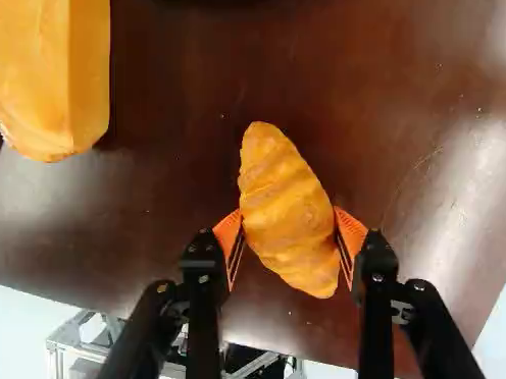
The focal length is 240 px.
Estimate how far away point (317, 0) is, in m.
0.170
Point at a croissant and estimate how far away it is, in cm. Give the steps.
Position in the image: (289, 215)
Endpoints: (276, 126), (296, 288)
Size in pixels = √((296 - 276)² + (288 - 126)²) = 163 px
Actual size ≈ 11.6 cm
Distance from the camera = focal length · actual size / size in pixels = 240 · 11.6 / 163 = 17.1 cm
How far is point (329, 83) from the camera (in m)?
0.181
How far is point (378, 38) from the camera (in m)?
0.174
